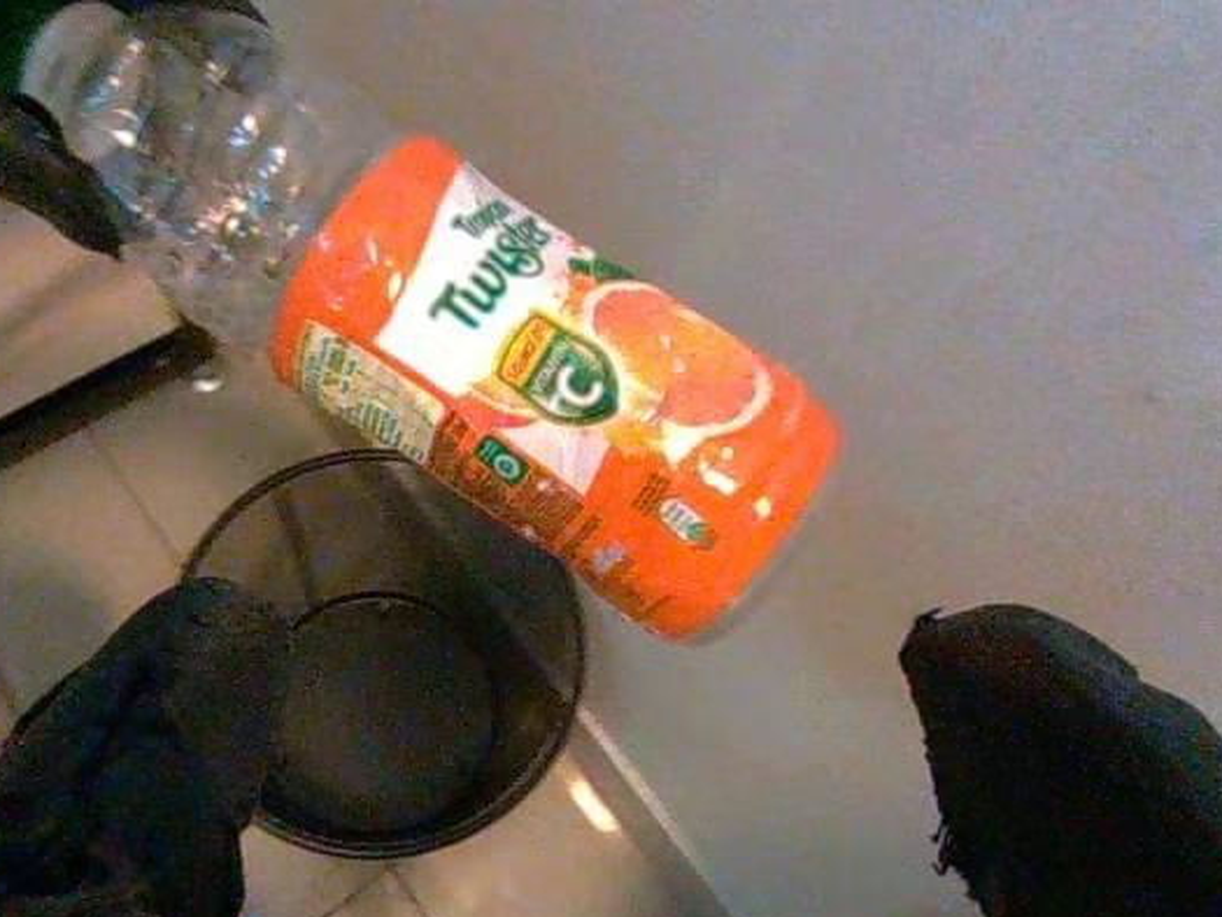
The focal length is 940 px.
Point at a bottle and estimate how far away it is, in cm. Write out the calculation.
Pixel: (624, 431)
Edges: (325, 407), (481, 178)
Span in pixels = √((481 − 325)² + (407 − 178)²) = 277 px
Actual span ≈ 4.5 cm
Distance = focal length × actual span / span in pixels = 940 × 4.5 / 277 = 15.3 cm
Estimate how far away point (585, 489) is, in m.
0.15
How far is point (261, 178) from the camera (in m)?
0.15
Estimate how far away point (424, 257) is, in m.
0.14
